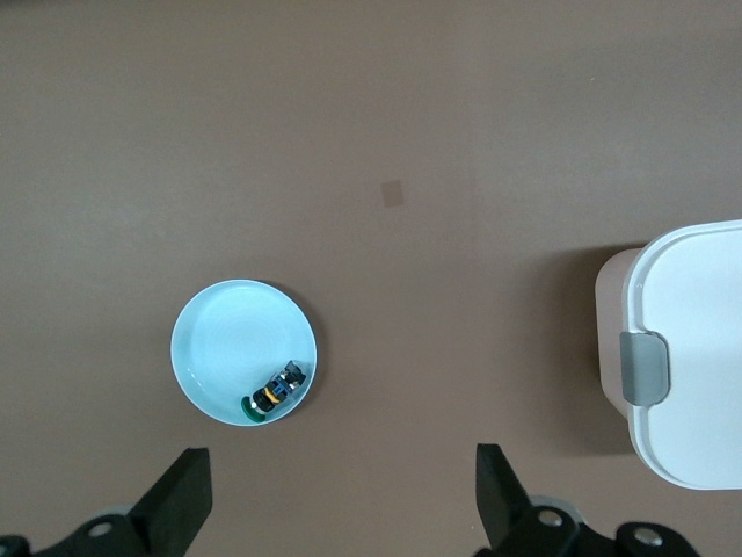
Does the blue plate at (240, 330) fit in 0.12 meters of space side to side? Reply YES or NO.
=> NO.
